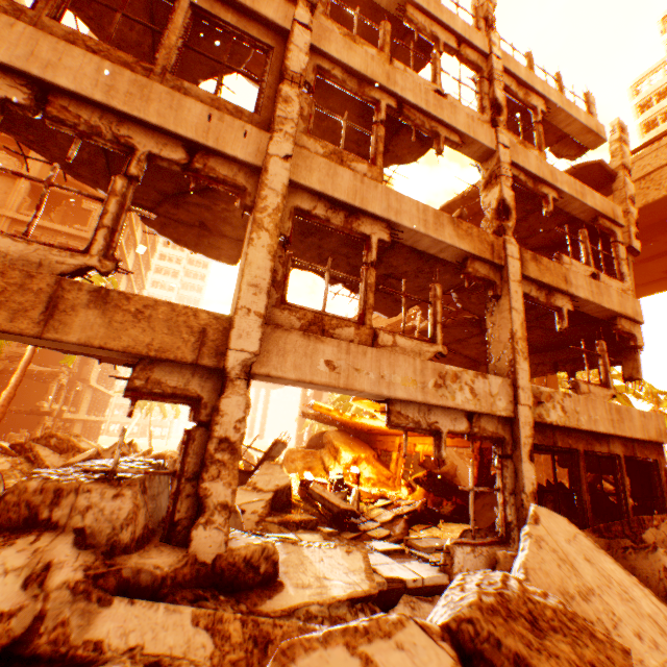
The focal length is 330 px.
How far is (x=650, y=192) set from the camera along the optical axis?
17.0 m

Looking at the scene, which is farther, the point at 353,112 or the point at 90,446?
the point at 90,446

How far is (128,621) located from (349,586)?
231 cm

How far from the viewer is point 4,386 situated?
27.0m

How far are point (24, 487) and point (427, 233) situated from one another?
20.9 ft

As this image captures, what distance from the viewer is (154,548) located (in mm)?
3326

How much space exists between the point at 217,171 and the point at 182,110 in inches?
35.3

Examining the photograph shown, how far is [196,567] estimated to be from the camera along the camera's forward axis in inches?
131

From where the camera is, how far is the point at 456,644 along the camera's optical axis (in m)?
2.35

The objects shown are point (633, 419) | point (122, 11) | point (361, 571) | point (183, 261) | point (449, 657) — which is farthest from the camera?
point (183, 261)

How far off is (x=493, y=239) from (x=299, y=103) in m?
4.48

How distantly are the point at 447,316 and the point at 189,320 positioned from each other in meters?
14.8

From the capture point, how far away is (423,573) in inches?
184

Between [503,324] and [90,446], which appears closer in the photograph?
[503,324]

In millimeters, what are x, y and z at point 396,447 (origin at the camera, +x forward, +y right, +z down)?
(16578, 3134, 5673)

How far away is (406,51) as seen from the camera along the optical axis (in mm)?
8891

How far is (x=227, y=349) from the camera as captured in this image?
400cm

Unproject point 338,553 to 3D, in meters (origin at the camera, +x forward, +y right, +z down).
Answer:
(4.60, 0.06, 3.04)

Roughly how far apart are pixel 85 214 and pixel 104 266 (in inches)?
1453

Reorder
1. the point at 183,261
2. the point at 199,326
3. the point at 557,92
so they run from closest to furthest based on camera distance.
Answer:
the point at 199,326 < the point at 557,92 < the point at 183,261

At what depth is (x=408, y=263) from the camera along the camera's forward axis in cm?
723

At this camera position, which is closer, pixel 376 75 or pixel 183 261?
pixel 376 75

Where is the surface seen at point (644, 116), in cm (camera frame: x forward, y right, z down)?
(3872, 3612, -2523)
